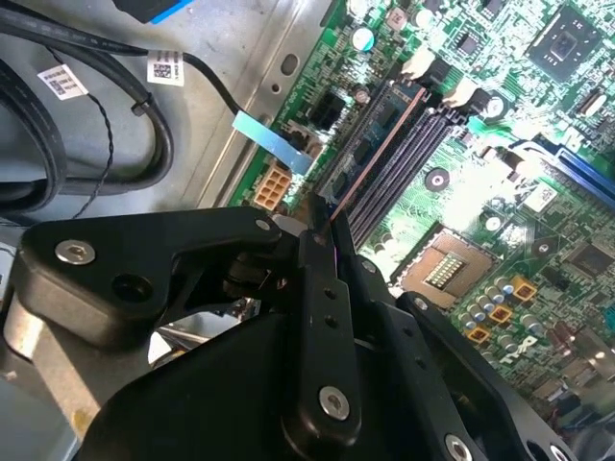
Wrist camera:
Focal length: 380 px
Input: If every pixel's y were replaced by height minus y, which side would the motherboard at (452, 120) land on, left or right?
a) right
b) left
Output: a) right
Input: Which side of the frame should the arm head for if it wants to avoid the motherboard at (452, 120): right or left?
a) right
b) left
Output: b) left
